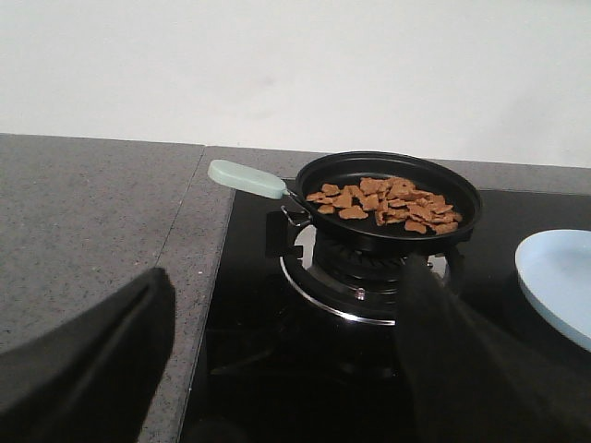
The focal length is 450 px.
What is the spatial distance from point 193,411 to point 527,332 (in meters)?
0.278

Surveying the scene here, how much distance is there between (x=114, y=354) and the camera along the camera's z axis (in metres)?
0.082

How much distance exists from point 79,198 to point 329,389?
36.8 centimetres

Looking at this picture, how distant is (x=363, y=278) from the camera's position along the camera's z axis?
0.395 metres

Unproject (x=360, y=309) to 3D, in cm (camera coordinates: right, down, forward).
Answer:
(5.3, 9.0, 37.5)

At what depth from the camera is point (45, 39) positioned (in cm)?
60.2

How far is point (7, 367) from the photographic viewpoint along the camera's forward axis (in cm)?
6.8

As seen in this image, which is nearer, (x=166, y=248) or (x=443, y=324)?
(x=443, y=324)

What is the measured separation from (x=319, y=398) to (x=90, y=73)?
531 millimetres

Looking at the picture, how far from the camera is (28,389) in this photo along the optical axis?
6.3 cm

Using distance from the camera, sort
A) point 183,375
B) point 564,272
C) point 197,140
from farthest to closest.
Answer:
point 197,140
point 564,272
point 183,375

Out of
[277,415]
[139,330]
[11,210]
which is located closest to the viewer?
[139,330]

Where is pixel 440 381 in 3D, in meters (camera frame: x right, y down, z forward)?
(0.029, 0.037, 0.093)

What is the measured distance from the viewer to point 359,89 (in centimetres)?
64.0

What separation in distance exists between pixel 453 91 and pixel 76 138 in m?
0.547

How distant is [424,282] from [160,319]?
0.203 ft

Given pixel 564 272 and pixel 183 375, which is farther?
pixel 564 272

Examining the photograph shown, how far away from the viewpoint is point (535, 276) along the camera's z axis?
42.5cm

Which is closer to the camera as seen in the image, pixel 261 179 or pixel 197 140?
pixel 261 179

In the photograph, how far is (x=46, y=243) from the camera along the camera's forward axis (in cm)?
45.2

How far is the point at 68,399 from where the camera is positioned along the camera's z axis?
69 millimetres

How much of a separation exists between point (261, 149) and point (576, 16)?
1.491 feet

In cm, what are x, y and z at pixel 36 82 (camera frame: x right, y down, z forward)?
(-35.9, -16.4, 63.1)
